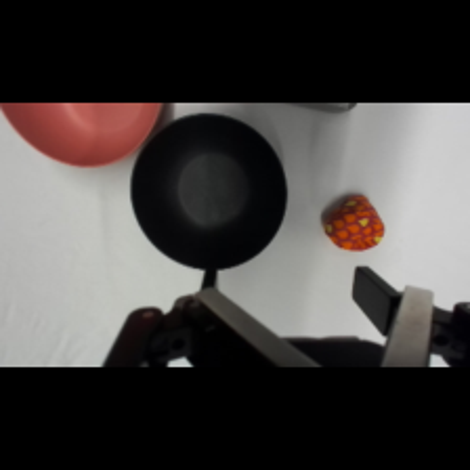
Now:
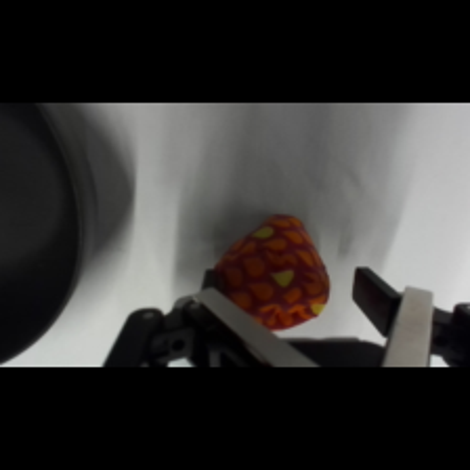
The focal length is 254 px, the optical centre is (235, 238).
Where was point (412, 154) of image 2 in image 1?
[419, 159]
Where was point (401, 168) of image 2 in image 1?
[414, 167]
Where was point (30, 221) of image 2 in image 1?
[232, 204]
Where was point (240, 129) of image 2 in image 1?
[331, 154]
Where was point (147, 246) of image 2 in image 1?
hidden
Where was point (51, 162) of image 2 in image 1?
[244, 177]
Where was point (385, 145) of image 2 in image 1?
[405, 156]
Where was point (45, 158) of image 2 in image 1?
[242, 175]
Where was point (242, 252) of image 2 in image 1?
[339, 211]
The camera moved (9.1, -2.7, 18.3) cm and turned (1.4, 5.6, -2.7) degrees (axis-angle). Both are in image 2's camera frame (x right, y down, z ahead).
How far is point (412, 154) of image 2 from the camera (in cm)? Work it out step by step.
Same point in image 1: (419, 159)
Lens distortion: small
With the camera's turn undone = (419, 159) rotated by (-1.4, -5.6, 2.7) degrees = (386, 178)
Parallax in x = 386 − 412 = -26 px
Pixels from centre = 386 − 235 = 151 px
Depth = (focal length × move right − pixels from centre × move ahead) ÷ parallax = (254 × 9.1 − 151 × 18.3) ÷ (-26) = (2311.4 − 2763.3) ÷ (-26) = -451.9 ÷ (-26) = 17.4 cm
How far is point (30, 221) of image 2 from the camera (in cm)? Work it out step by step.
Same point in image 1: (232, 204)
Lens distortion: small
With the camera's turn undone = (232, 204) rotated by (-1.4, -5.6, 2.7) degrees = (209, 209)
Parallax in x = 209 − 30 = 179 px
Pixels from centre = 209 − 235 = -26 px
Depth = (focal length × move right − pixels from centre × move ahead) ÷ parallax = (254 × 9.1 − (-26) × 18.3) ÷ 179 = (2311.4 − (-475.8)) ÷ 179 = 2787.2 ÷ 179 = 15.6 cm
